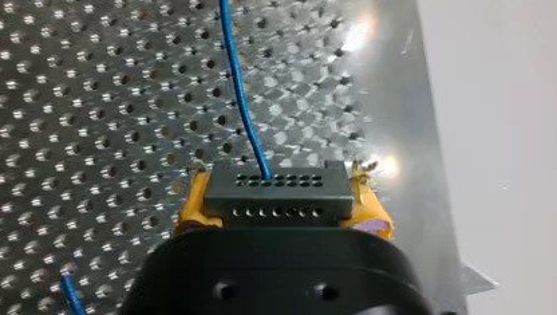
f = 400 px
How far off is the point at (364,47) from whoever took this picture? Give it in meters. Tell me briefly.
The estimated depth of the point at (364,47) from the camera is 0.293 m.
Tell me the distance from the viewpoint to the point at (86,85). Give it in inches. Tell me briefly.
The point at (86,85) lies at roughly 10.9 in from the camera.
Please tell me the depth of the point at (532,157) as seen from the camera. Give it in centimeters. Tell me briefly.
From the lens, the point at (532,157) is about 31.6 cm away.
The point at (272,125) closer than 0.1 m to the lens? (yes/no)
no
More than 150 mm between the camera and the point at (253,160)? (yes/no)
yes
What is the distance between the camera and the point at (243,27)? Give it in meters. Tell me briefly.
Looking through the camera, the point at (243,27) is about 0.285 m away.
